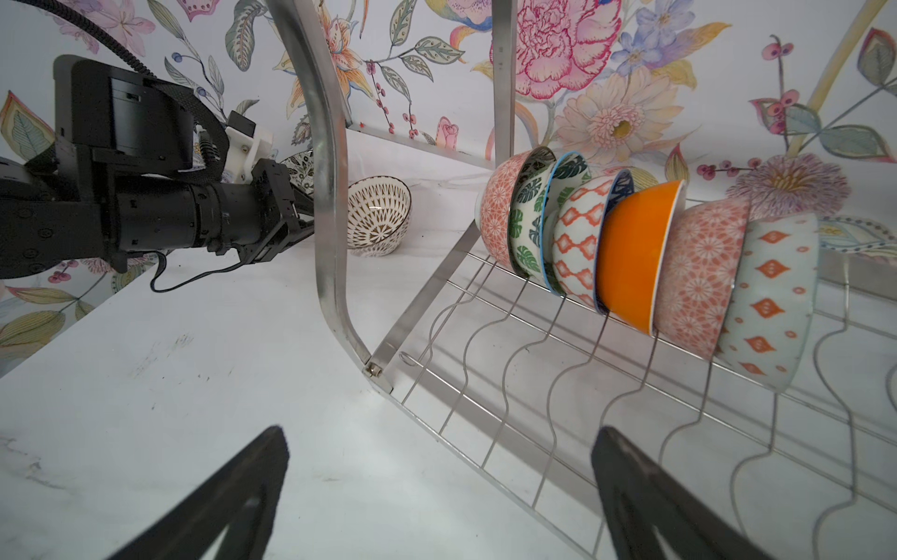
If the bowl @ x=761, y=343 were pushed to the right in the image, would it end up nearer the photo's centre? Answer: No
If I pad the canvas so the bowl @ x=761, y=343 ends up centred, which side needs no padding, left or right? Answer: Left
